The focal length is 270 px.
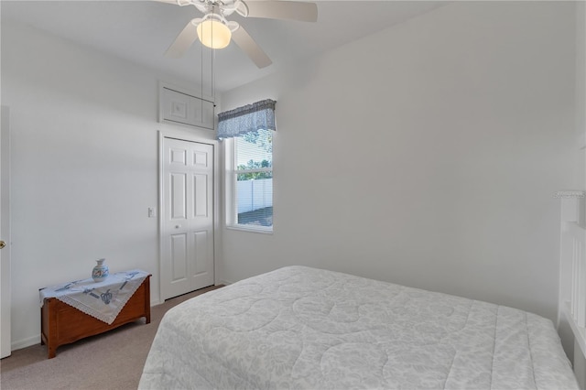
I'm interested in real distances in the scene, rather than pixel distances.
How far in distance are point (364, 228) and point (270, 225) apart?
130 cm

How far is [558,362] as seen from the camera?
0.97m

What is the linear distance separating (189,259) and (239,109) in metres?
1.95

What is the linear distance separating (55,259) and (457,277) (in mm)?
3287

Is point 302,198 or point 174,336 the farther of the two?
point 302,198

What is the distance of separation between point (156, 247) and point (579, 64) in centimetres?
375

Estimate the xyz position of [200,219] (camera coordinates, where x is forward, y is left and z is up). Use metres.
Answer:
(3.52, 1.18, -0.31)

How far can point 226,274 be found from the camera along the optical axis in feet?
12.1

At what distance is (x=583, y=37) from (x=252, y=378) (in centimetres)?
229

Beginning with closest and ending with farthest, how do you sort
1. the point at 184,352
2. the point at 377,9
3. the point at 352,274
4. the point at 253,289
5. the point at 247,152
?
the point at 184,352, the point at 253,289, the point at 377,9, the point at 352,274, the point at 247,152

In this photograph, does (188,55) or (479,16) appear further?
(188,55)

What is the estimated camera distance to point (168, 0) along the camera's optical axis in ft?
4.86

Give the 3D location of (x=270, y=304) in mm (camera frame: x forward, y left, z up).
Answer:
(1511, 124, -605)

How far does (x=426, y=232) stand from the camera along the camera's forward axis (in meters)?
2.09

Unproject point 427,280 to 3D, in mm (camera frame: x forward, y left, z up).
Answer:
(2105, -1033, -659)

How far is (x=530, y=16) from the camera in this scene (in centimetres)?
171

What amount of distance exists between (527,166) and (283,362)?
1.84m

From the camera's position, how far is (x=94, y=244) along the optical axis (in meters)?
2.63

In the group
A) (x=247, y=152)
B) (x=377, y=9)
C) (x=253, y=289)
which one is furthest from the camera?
(x=247, y=152)

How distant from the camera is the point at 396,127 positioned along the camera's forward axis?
7.32 ft

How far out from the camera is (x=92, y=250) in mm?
2613

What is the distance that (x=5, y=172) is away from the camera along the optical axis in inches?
81.9

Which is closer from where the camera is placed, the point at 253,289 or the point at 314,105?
the point at 253,289
